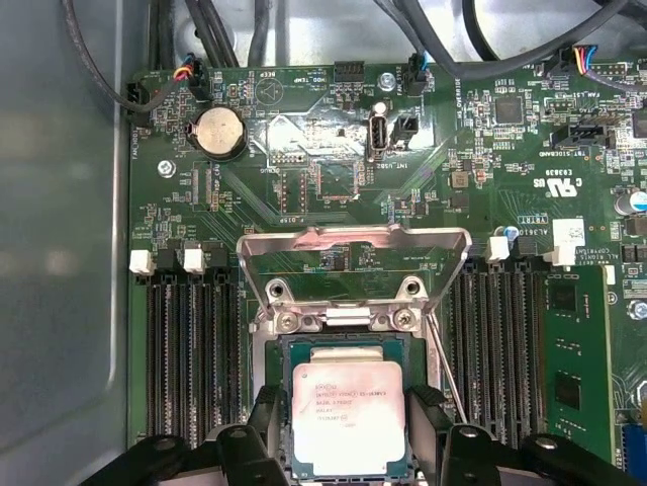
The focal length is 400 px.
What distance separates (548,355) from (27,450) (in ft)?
0.58

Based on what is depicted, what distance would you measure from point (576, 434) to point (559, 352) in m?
0.03

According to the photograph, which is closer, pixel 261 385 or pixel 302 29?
pixel 261 385

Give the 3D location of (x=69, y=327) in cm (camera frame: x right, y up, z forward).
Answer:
(-8.4, -2.7, 13.3)

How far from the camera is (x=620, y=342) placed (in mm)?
163

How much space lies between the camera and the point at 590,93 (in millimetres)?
170

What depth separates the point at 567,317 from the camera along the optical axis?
144mm

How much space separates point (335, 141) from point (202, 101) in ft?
0.20

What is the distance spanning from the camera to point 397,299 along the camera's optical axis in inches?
6.43

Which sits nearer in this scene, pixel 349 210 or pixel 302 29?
pixel 349 210

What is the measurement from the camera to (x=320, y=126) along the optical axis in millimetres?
171

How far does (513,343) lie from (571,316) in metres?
0.03

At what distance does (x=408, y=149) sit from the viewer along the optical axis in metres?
0.17

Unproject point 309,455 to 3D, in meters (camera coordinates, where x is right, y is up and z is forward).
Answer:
(-0.004, -0.081, 0.156)

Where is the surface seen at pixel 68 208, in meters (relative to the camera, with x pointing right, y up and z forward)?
(-0.085, 0.013, 0.134)

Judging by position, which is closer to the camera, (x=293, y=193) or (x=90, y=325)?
(x=90, y=325)

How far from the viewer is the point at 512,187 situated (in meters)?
0.17

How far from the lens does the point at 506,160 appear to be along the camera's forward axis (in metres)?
0.17

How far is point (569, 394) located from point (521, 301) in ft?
0.12

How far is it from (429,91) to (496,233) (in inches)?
2.63

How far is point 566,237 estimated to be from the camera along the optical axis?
0.17 m
